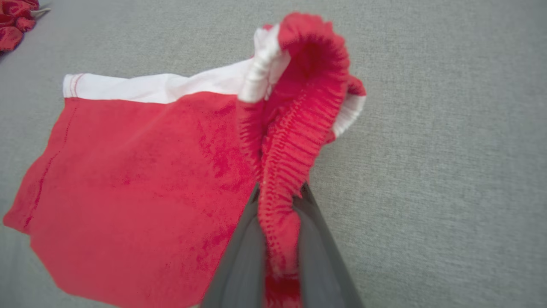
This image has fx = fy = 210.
> Is the point at (264, 145) more than 3 cm from where the picture was taken?
yes
> Is the point at (372, 182) more than 30 cm from where the picture was taken?
no
> Is the point at (183, 71) more than 10 cm from where the picture was taken?
yes
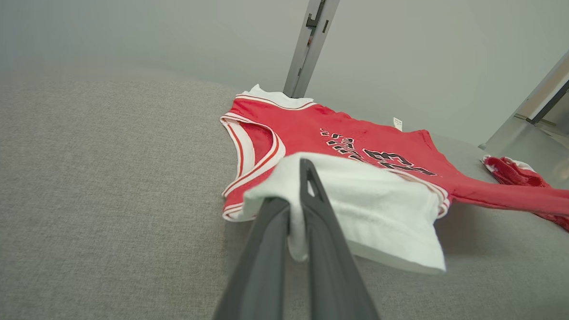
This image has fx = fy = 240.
> Is the point at (317, 199) more than 5 cm from where the picture was taken?
yes
> Is the point at (390, 203) more than 20 cm from where the picture was taken?
no
> Is the point at (389, 40) more than 130 cm from where the picture was taken?
no
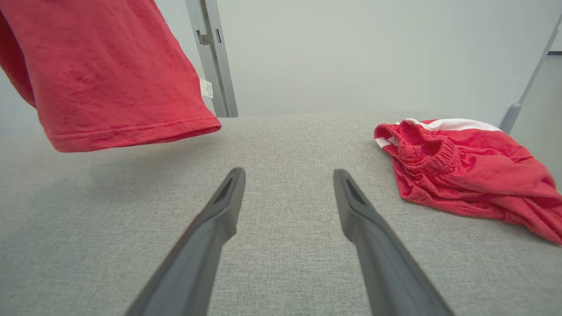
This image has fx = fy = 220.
> Is the point at (293, 73) more than 100 cm from where the picture was taken?
no
> Is the point at (89, 257) more than 50 cm from where the picture was taken?
no
> Is the point at (229, 16) more than 100 cm from where the picture was taken?
no
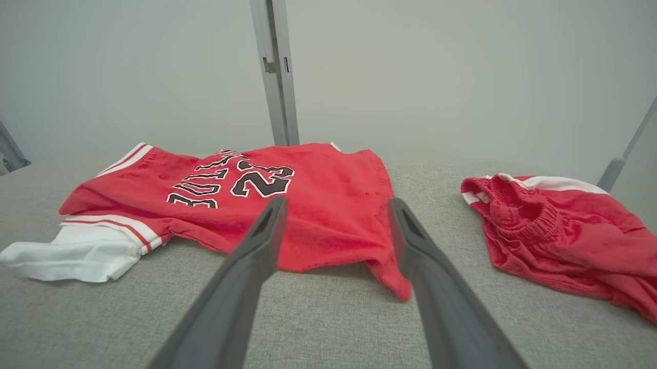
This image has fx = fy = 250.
> Is the point at (50, 290) more than 46 cm from where the picture was taken?
no
> Is the point at (182, 237) more than 10 cm from where the picture was taken?
yes
> Is the point at (360, 267) more than 10 cm from where the picture was taken?
yes
